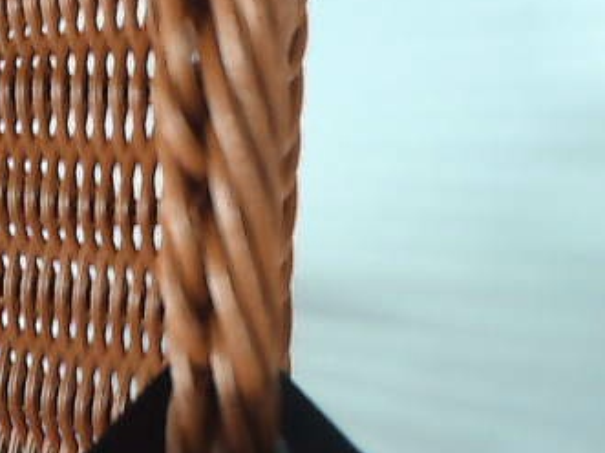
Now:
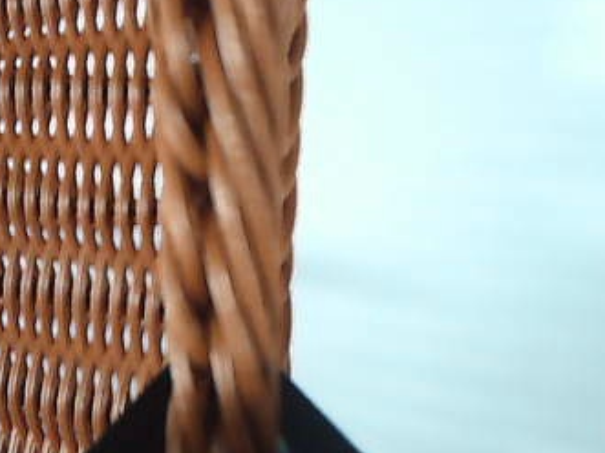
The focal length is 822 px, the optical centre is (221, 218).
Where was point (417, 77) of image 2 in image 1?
[332, 117]
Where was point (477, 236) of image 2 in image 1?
[393, 266]
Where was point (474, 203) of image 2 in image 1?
[389, 235]
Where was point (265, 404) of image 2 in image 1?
on the gripper
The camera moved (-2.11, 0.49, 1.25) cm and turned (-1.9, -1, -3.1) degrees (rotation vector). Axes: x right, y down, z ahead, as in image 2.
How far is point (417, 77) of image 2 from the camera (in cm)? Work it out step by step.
In image 1: (332, 117)
Lens distortion: small
Without the rotation = (332, 117) rotated by (1.9, 1, 3.1) degrees = (353, 96)
Shift in x = 353 - 417 = -64 px
Pixels from centre = 353 - 221 = 132 px
Depth = (focal length · move right - pixels from centre · move ahead) / shift = (822 · (-2.11) - 132 · 1.25) / (-64) = (-1734.42 - 165) / (-64) = -1899.42 / (-64) = 29.7 cm
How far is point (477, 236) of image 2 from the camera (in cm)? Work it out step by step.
In image 1: (393, 266)
Lens distortion: small
Without the rotation = (393, 266) rotated by (1.9, 1, 3.1) degrees = (406, 248)
Shift in x = 406 - 477 = -71 px
Pixels from centre = 406 - 221 = 185 px
Depth = (focal length · move right - pixels from centre · move ahead) / shift = (822 · (-2.11) - 185 · 1.25) / (-71) = (-1734.42 - 231.25) / (-71) = -1965.67 / (-71) = 27.7 cm
